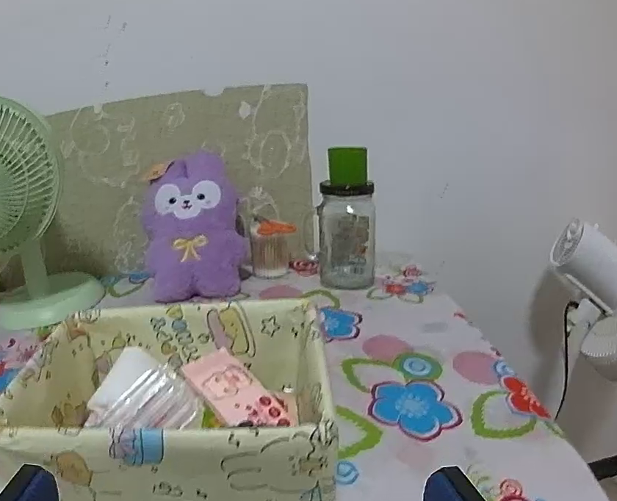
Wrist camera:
(1) Need depth of the yellow cartoon-print fabric box at x=170, y=479 from the camera.
Solution: Approx. 19.4 cm
(2) I'm trying to figure out if the purple plush toy at x=196, y=225 or pixel x=415, y=193 is closer to the camera. Which?
Solution: The purple plush toy at x=196, y=225
(3) What is the depth value of pixel x=18, y=96?
Solution: Approx. 59.4 cm
(4) Does pixel x=26, y=197 fall at a range of less than 80 cm from the camera?
Solution: Yes
(5) How do pixel x=37, y=84 and pixel x=344, y=344 compare, which is closer to the camera?
Solution: Pixel x=344, y=344
(6) camera to pixel x=441, y=40 distance pls
Solution: Approx. 66.5 cm
(7) how far away is pixel x=244, y=394 from the camera in this shot
Solution: Approx. 29.6 cm
